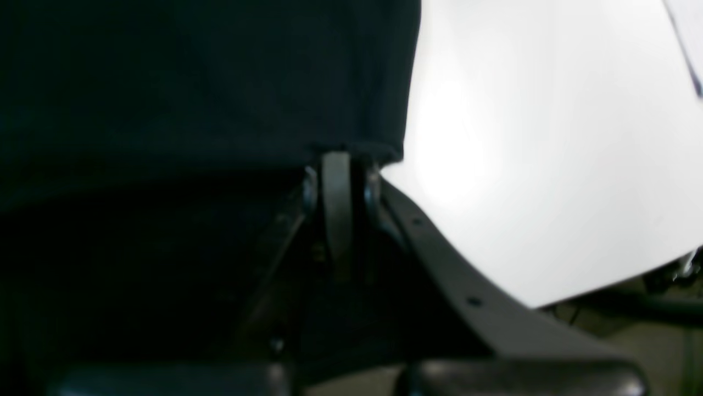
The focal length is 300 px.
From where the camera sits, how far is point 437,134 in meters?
0.190

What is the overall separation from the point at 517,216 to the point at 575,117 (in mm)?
94

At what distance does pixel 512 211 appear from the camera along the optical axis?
0.198m

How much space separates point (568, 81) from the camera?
223 millimetres

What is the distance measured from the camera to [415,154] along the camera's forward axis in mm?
184

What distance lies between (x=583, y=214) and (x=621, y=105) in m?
0.100

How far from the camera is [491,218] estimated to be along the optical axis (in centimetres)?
19.3

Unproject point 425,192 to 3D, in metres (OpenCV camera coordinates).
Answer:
(0.044, -0.003, 0.183)

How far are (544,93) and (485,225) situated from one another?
0.110 metres

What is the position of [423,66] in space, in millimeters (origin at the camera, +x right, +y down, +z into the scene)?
(46, -84, 193)

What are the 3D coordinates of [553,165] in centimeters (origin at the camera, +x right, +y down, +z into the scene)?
(14.2, -2.3, 21.1)

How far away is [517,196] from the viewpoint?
20.0cm

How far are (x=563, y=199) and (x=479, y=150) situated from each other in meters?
0.074

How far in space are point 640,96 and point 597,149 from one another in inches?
2.72

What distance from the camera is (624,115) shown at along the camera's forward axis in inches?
9.21

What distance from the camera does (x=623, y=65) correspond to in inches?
9.45

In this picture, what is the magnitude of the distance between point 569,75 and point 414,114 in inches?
5.35

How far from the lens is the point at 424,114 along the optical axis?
189 mm
